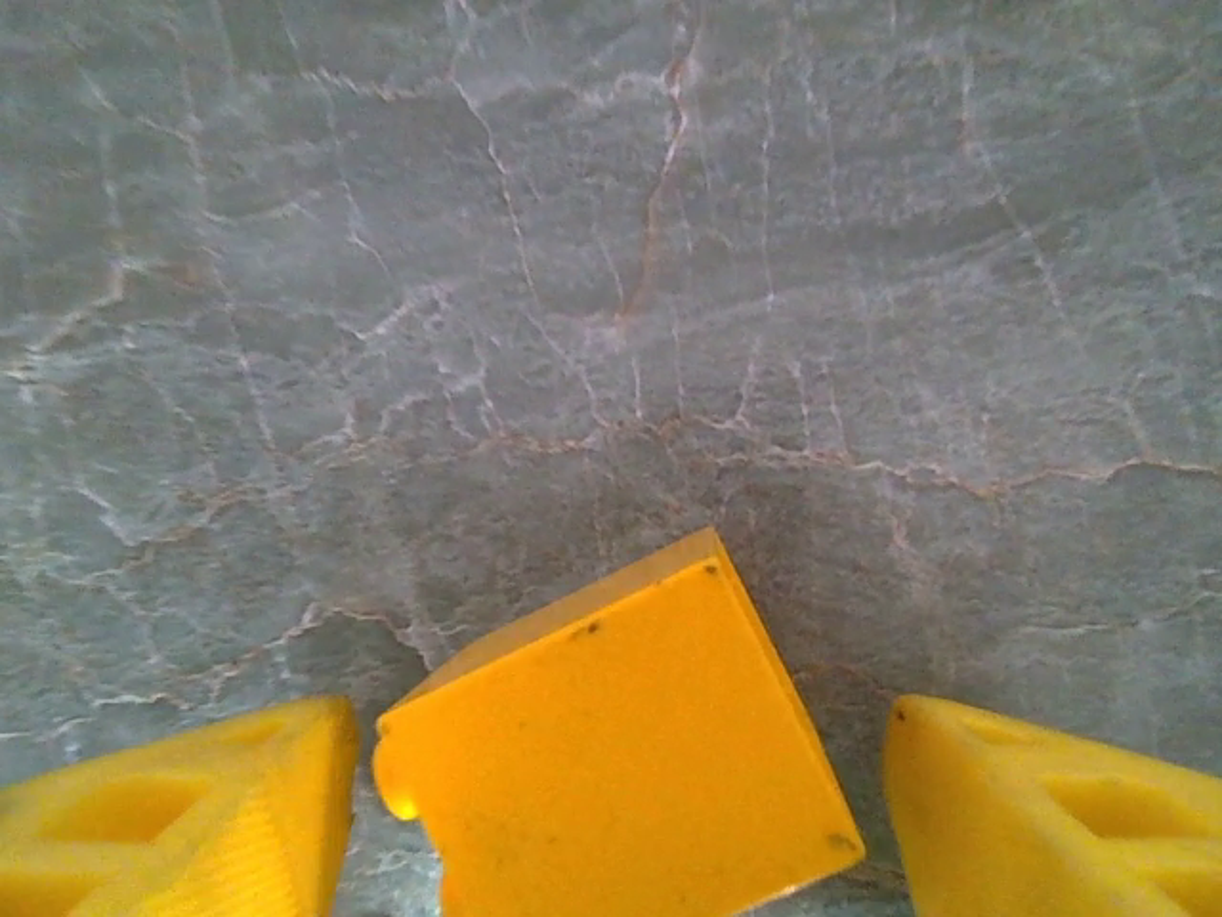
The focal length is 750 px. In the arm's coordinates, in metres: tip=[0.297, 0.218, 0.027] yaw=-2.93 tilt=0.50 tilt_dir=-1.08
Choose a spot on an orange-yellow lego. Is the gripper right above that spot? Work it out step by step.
Orange-yellow lego: pixel (613, 755)
Going straight down, the gripper lands at: (621, 733)
Offset right in the image ≈ 0.002 m
Offset up in the image ≈ 0.006 m (measured in the arm's xy plane; from this camera angle, the point appears below the landing spot)
Image right, in the arm's axes = (cos(yaw), sin(yaw)) = (cos(-2.93), sin(-2.93)) = (-0.978, -0.210)
Image up, in the arm's axes = (-sin(yaw), cos(yaw)) = (0.210, -0.978)
Move = offset right × image right + offset up × image up = 0.002 × (-0.978, -0.210) + 0.006 × (0.210, -0.978) = (-0.001, -0.006) m
Goal = tip + move = (0.297, 0.218) + (-0.001, -0.006) = (0.296, 0.212) m
Length of the move = √((-0.001)² + (-0.006)²) = 0.006 m
Lined up (within 0.02 m)? 0.006 < 0.02, so yes
